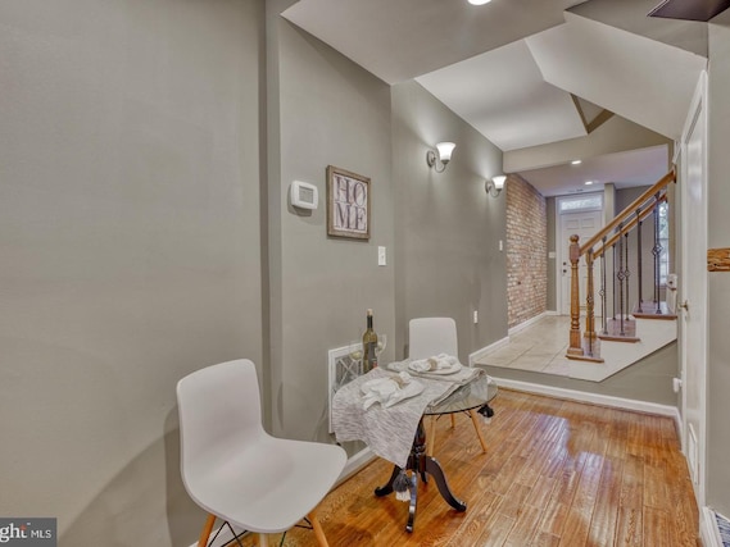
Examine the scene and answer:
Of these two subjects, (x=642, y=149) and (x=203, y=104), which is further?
(x=642, y=149)

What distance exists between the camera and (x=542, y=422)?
2.82 meters

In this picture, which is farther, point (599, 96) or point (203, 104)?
point (599, 96)

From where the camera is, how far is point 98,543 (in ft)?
4.19

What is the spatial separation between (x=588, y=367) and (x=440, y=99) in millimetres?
2803

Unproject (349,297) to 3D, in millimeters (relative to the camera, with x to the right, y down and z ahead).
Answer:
(-89, 147, 2177)

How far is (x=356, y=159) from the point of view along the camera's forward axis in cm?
222

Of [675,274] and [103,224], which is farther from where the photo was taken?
[675,274]

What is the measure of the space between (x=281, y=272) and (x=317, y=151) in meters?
0.70

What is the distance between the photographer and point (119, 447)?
1331 mm

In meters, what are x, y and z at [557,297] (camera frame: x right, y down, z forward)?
(3.85, 0.49, 7.03)

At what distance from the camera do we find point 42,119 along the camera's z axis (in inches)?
46.2

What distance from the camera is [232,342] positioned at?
5.62 ft

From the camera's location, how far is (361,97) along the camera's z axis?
226 centimetres

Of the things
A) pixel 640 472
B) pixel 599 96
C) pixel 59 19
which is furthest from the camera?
pixel 599 96

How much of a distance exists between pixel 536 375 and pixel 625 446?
1.05m

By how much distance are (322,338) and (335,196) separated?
81cm

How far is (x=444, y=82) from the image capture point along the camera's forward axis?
9.91 feet

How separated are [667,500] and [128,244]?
283 centimetres

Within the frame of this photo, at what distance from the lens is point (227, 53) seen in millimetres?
1697

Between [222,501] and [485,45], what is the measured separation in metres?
2.43

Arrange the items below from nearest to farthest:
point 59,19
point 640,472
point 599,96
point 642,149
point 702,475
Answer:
point 59,19, point 702,475, point 640,472, point 599,96, point 642,149

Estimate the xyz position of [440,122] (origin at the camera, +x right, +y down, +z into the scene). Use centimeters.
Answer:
(72, -143, 337)
